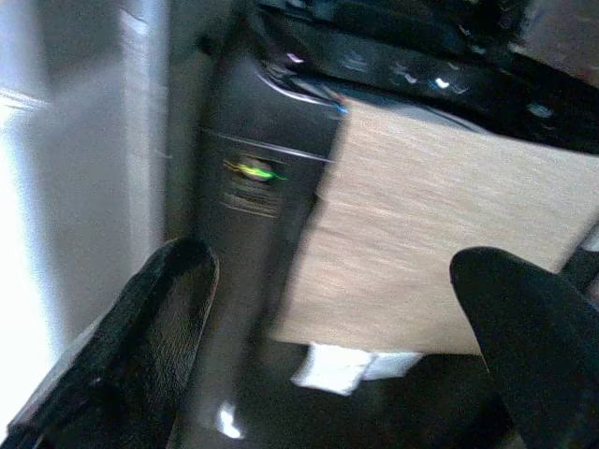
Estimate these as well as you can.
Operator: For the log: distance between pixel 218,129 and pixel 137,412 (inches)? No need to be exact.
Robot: ~12in
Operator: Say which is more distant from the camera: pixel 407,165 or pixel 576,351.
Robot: pixel 407,165
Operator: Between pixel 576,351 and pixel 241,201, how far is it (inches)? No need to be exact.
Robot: ~13in
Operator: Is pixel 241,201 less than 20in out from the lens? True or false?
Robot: true
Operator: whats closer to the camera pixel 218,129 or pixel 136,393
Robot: pixel 136,393
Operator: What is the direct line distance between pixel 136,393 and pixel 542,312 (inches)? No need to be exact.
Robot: ~3in
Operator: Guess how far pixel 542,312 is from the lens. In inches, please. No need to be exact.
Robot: ~3in
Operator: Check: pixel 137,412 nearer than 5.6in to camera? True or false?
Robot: true
